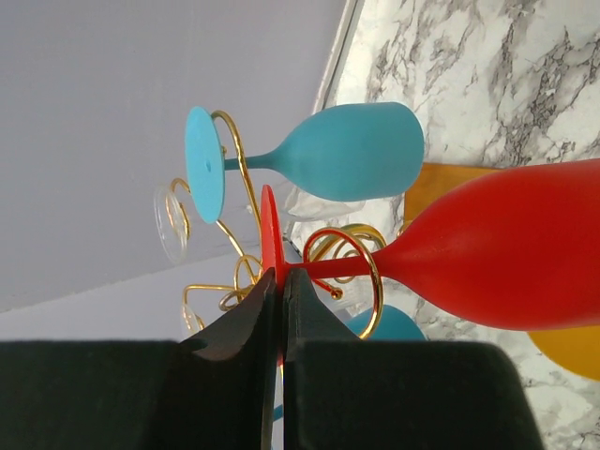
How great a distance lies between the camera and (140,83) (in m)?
0.489

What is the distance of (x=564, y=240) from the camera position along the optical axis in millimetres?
140

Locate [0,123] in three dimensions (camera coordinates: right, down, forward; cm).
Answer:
(-35.9, -12.6, 43.0)

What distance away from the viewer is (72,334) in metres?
0.577

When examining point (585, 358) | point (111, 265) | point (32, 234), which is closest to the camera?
point (585, 358)

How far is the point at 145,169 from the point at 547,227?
557 millimetres

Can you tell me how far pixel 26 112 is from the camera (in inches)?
17.25

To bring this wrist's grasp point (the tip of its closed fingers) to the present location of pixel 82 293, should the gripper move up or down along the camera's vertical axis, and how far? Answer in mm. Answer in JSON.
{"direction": "down", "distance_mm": 93}

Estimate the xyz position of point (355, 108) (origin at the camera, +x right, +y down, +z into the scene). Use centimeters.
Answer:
(4.0, -9.3, 28.2)

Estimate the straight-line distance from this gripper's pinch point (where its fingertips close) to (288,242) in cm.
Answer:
69.8

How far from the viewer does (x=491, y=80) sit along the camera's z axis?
1.348ft

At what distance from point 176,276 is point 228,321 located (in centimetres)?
67.3

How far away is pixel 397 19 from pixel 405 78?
0.080 m

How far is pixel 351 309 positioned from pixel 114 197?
0.448 m

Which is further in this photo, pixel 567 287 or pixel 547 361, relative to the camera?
pixel 547 361

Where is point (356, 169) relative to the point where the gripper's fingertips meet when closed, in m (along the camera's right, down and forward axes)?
(0.047, -0.064, 0.125)

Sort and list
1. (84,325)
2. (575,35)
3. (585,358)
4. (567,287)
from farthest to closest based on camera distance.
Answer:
1. (84,325)
2. (575,35)
3. (585,358)
4. (567,287)

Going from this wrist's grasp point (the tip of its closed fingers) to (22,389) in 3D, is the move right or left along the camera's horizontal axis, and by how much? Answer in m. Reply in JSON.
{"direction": "left", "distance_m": 0.016}

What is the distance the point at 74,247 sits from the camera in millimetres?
584

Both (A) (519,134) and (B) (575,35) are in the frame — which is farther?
(A) (519,134)

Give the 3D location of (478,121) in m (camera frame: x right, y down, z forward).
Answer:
(0.207, -0.128, 0.431)

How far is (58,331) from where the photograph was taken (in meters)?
0.575

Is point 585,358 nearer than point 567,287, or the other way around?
point 567,287

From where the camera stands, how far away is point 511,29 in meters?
0.385

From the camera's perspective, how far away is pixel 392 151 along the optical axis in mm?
279

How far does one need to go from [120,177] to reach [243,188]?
225 mm

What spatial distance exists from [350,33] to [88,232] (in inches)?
20.46
